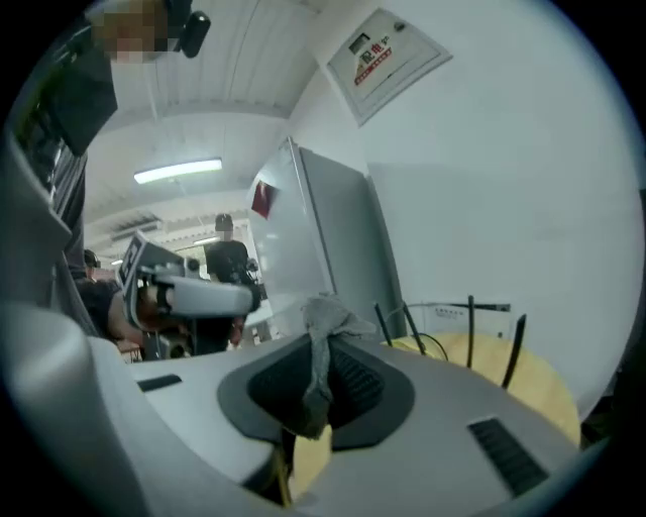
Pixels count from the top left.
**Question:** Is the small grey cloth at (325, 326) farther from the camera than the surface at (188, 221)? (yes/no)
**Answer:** No

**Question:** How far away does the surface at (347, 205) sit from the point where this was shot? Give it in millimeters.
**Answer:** 673 mm

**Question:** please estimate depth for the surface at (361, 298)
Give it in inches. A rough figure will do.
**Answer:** 25 in

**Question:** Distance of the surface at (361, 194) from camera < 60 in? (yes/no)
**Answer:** Yes

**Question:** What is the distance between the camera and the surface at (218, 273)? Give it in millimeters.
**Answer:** 1422 mm

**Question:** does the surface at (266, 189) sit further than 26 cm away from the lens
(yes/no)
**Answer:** Yes

